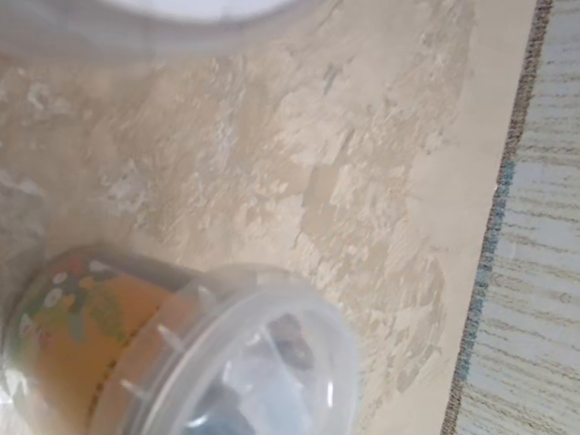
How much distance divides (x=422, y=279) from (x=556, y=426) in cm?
13.3

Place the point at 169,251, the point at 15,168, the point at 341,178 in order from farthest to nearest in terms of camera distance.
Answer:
the point at 341,178 → the point at 169,251 → the point at 15,168

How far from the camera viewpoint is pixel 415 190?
0.281 m

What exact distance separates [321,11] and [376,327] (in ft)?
0.501

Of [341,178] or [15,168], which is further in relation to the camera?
[341,178]

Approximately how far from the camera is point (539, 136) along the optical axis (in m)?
0.367

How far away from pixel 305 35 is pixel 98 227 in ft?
0.334

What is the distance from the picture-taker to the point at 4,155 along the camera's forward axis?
0.108m

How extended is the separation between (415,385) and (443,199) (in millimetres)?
111

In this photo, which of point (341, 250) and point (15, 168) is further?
point (341, 250)

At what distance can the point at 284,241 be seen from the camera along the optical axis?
0.204 m

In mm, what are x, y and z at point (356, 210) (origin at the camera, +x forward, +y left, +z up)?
(241, -26, 2)

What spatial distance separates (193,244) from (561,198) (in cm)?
26.7

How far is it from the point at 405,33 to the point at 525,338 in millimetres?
214

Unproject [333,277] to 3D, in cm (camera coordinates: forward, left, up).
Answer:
(23.7, -1.6, -2.5)

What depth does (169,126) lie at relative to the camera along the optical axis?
0.148 meters

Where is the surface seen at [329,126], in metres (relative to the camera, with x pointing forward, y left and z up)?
(0.212, -0.012, 0.033)

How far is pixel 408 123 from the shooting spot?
0.261 meters

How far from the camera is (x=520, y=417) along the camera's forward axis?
0.371 metres

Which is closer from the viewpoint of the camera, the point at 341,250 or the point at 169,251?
the point at 169,251

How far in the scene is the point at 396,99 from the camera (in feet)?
0.815

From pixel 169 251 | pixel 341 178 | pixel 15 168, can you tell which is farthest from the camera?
pixel 341 178

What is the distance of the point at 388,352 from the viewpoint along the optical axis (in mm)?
299
